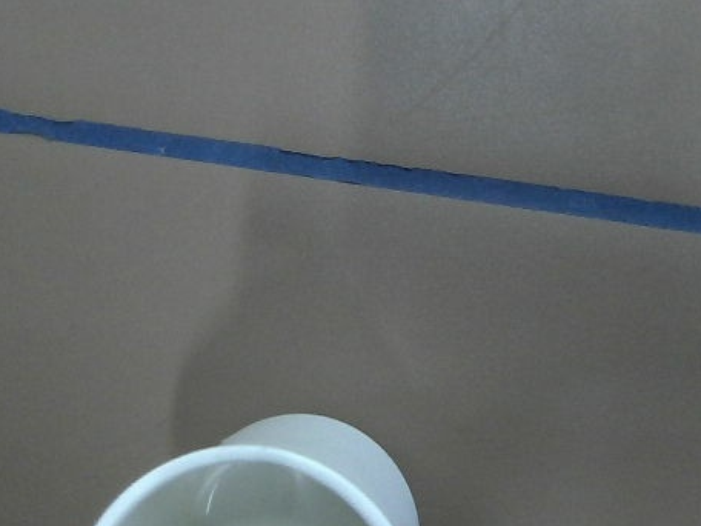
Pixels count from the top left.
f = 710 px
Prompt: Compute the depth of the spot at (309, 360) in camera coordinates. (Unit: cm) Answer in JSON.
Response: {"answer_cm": 26.5}

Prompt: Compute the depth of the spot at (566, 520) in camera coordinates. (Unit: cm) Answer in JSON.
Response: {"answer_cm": 25.1}

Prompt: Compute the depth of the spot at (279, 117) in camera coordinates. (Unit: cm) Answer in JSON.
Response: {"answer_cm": 27.1}

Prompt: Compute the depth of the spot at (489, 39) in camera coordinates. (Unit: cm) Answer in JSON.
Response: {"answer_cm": 26.3}

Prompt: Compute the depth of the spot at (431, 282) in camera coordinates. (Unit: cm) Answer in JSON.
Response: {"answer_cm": 26.1}

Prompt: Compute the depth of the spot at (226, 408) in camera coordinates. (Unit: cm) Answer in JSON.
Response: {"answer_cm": 26.8}

